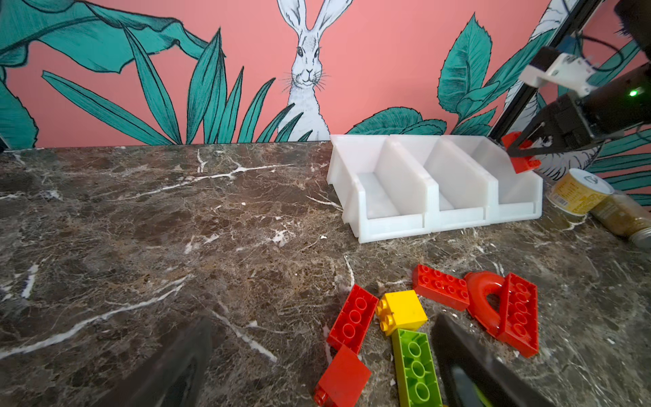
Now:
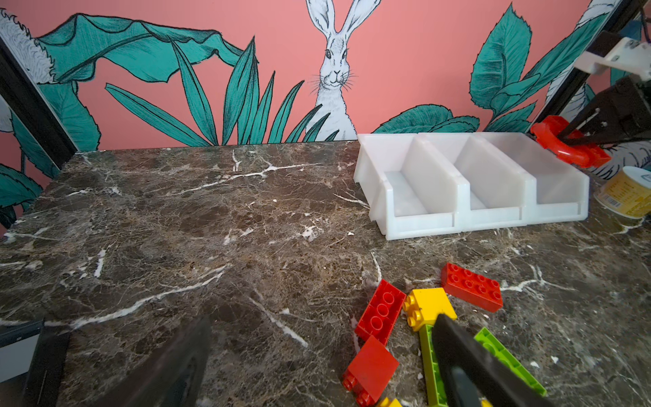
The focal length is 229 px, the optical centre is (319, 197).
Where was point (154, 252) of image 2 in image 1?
[100, 264]
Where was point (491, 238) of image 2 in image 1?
[458, 238]
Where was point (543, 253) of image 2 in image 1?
[504, 251]
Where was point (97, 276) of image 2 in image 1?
[25, 296]
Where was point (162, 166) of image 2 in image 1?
[114, 167]
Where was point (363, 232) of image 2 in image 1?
[336, 235]
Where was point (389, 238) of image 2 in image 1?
[361, 241]
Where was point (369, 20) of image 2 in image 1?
[341, 20]
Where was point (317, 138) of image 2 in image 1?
[290, 138]
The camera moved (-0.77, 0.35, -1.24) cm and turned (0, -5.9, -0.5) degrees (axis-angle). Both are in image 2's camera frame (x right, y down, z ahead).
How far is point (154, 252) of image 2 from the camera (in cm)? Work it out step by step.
Match in image 1: (100, 264)
Lens distortion: small
Corrected for the turn = (100, 264) rotated by (0, 5.9, 0.5) degrees = (141, 257)
Parallax in x = 141 - 154 = -13 px
Pixels from centre = 141 - 319 = -178 px
Depth = (focal length * move right - pixels from centre * move ahead) / parallax = (229 * (-0.77) - (-178) * (-1.24)) / (-13) = (-176.33 - 220.72) / (-13) = -397.05 / (-13) = 30.5 cm
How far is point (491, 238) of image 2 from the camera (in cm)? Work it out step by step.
Match in image 1: (458, 238)
Lens distortion: small
Corrected for the turn = (458, 238) rotated by (0, 5.9, 0.5) degrees = (492, 242)
Parallax in y = 242 - 238 = 4 px, too small to triangulate
Depth by eye ≈ 36.8 cm
